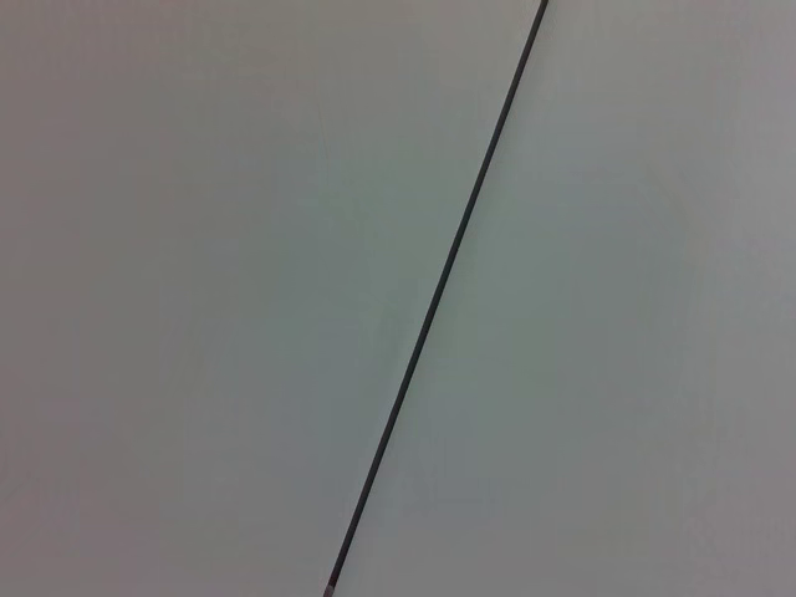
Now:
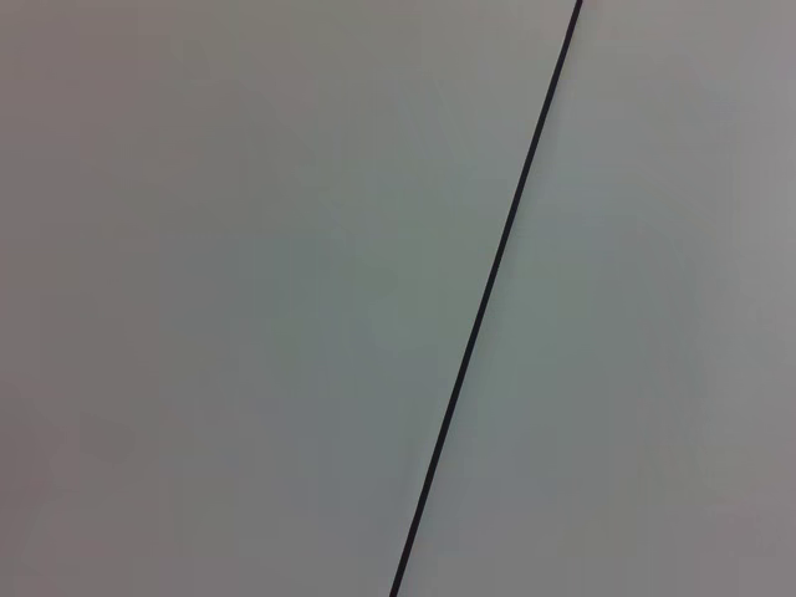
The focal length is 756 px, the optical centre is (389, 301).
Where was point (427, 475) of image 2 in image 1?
[411, 361]
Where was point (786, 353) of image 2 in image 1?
[778, 255]
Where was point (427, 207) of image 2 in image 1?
[422, 96]
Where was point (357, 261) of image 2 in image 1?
[350, 149]
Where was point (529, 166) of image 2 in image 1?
[529, 58]
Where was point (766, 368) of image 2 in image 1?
[757, 269]
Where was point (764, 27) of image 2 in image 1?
out of view
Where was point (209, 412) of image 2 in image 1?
[199, 289]
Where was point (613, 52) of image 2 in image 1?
out of view
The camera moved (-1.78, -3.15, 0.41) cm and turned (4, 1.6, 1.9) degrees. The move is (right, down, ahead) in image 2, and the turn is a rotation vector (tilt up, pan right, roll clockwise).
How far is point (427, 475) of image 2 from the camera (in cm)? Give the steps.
In image 1: (411, 361)
Lens distortion: small
With the camera's turn undone = (411, 361) rotated by (-4, -1.6, -1.9) degrees = (393, 414)
Disparity in y = 414 − 475 = -61 px
Pixels from centre = 414 − 301 = 113 px
Depth = (focal length × move down − pixels from centre × move ahead) ÷ disparity = (756 × (-3.15) − 113 × 0.41) ÷ (-61) = (-2381.4 − 46.33) ÷ (-61) = -2427.73 ÷ (-61) = 39.8 cm
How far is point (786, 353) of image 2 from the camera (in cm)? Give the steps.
In image 1: (778, 255)
Lens distortion: small
With the camera's turn undone = (778, 255) rotated by (-4, -1.6, -1.9) degrees = (750, 296)
Disparity in y = 296 − 353 = -57 px
Pixels from centre = 296 − 301 = -5 px
Depth = (focal length × move down − pixels from centre × move ahead) ÷ disparity = (756 × (-3.15) − (-5) × 0.41) ÷ (-57) = (-2381.4 − (-2.05)) ÷ (-57) = -2379.35 ÷ (-57) = 41.7 cm
